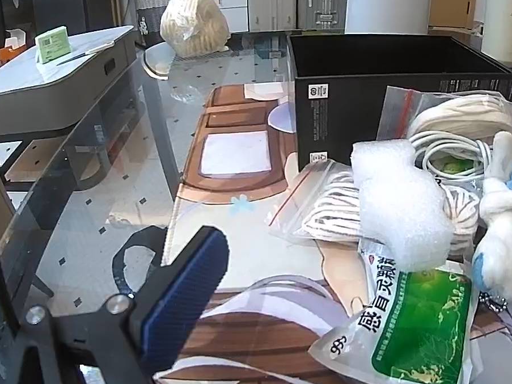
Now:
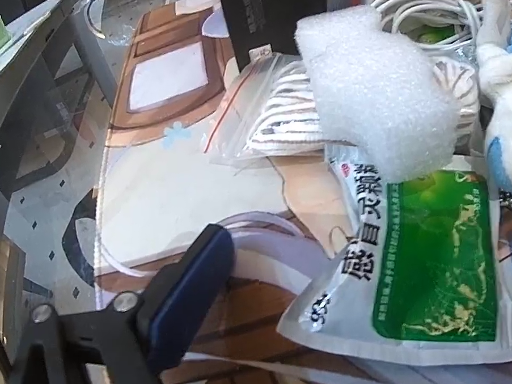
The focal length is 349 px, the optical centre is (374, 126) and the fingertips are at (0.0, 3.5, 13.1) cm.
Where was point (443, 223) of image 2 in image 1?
[433, 306]
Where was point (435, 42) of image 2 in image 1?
[455, 173]
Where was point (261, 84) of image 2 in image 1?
[316, 183]
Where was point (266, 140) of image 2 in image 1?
[317, 228]
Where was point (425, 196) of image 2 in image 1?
[425, 286]
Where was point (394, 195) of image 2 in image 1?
[403, 281]
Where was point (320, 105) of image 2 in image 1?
[363, 213]
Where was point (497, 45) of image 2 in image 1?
[500, 179]
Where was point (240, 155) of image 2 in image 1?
[295, 234]
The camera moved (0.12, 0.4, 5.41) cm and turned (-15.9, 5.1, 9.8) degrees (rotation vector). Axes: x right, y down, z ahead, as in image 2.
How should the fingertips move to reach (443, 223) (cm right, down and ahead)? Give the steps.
Same point in image 1: (433, 306)
Lens distortion: too large to triangulate
Estimated depth ~ 11.2 cm
Right of the camera ~ 2.3 cm
Down from the camera ~ 3.3 cm
From the fingertips = (right, down, depth) - fingertips = (2.3, 3.3, 11.2) - (0.0, 3.5, 13.1) = (2.3, -0.2, -1.9) cm
Between the fingers? maybe
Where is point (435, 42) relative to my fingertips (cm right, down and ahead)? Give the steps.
Same point in image 1: (455, 173)
Lens distortion: too large to triangulate
Estimated depth ~ 17.9 cm
Right of the camera = (x - centre x) * depth / focal length = (435 - 374) * 17.9 / 349 = 3.1 cm
Down from the camera = (y - centre y) * depth / focal length = (42 - 126) * 17.9 / 349 = -4.3 cm
From the fingertips = (right, down, depth) - fingertips = (3.1, -4.3, 17.9) - (0.0, 3.5, 13.1) = (3.1, -7.8, 4.8) cm
Between the fingers? no
